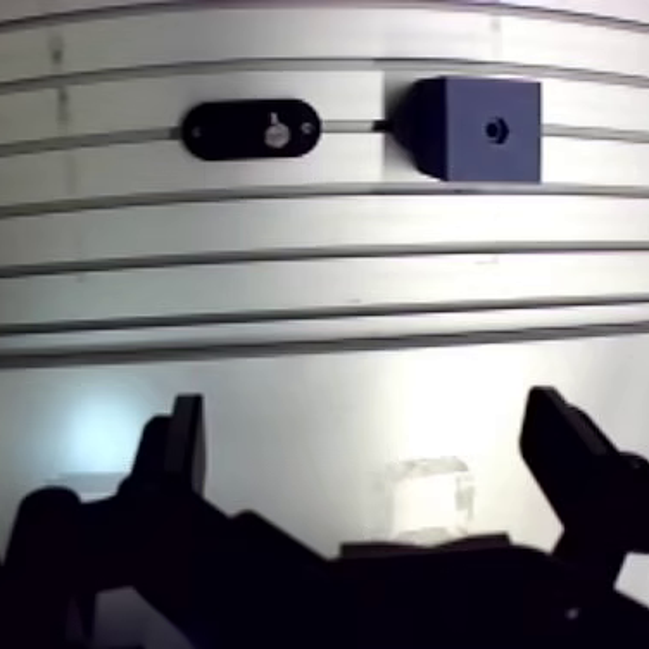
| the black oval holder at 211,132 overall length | 10.7 cm |
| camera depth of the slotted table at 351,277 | 52.9 cm |
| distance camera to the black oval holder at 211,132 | 47.8 cm |
